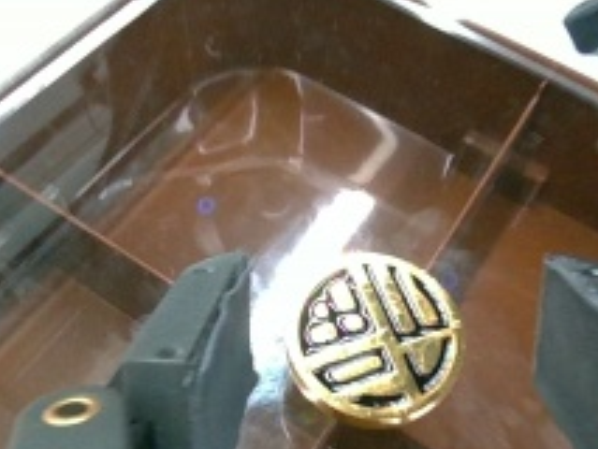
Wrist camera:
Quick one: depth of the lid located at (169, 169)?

0.237 m

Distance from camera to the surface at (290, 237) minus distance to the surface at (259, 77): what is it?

-0.039 m

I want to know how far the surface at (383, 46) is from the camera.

0.227 m

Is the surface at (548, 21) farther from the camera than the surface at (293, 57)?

yes

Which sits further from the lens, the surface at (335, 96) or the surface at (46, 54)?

the surface at (335, 96)

